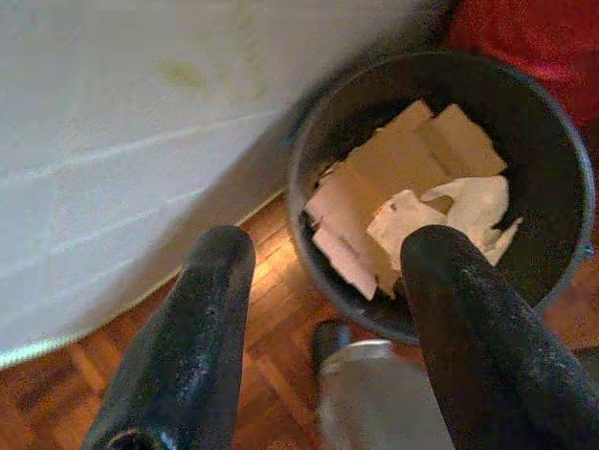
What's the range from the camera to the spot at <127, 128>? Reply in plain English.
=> The spot at <127, 128> lies at roughly 253 mm from the camera.
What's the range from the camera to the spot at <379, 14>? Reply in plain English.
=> The spot at <379, 14> lies at roughly 338 mm from the camera.
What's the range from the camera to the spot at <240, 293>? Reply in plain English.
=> The spot at <240, 293> lies at roughly 85 mm from the camera.
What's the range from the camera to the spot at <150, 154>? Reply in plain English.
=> The spot at <150, 154> lies at roughly 297 mm from the camera.
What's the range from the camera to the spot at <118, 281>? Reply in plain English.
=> The spot at <118, 281> lies at roughly 503 mm from the camera.
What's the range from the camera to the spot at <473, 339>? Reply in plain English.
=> The spot at <473, 339> lies at roughly 67 mm from the camera.
